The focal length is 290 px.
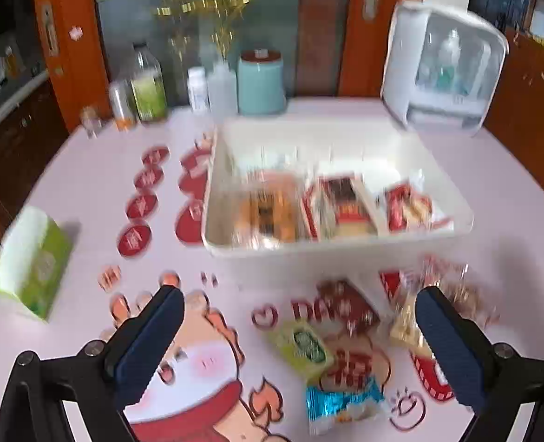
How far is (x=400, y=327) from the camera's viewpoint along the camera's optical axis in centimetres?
26.2

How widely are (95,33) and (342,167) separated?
637 mm

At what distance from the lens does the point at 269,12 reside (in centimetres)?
52.7

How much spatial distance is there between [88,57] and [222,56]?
0.345 metres

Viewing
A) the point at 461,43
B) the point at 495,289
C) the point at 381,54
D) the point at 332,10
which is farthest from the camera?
the point at 381,54

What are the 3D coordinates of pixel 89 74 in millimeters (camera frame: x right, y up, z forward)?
(-464, 351, 534)

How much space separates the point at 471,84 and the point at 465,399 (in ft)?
2.213

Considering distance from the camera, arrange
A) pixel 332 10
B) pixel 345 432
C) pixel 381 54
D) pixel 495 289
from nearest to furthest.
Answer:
pixel 345 432
pixel 495 289
pixel 332 10
pixel 381 54

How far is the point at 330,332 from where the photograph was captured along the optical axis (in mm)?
293

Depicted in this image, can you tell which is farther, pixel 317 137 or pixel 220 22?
pixel 220 22

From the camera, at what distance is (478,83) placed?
1.527ft

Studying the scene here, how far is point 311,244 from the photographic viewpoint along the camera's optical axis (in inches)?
10.52

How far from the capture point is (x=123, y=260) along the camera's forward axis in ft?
1.167

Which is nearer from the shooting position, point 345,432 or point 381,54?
point 345,432

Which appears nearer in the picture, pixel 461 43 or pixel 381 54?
pixel 461 43

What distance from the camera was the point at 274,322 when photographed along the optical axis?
0.304 m

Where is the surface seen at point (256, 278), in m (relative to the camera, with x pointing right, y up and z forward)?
(-0.017, -0.064, 0.313)

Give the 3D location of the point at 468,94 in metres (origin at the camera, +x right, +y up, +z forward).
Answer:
(0.439, 0.286, 0.487)

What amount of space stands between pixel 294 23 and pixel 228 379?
2.289ft

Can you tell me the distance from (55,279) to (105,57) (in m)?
0.527

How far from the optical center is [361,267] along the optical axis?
0.318 m

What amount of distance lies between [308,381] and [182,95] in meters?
0.680

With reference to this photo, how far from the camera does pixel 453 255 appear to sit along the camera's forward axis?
353 mm
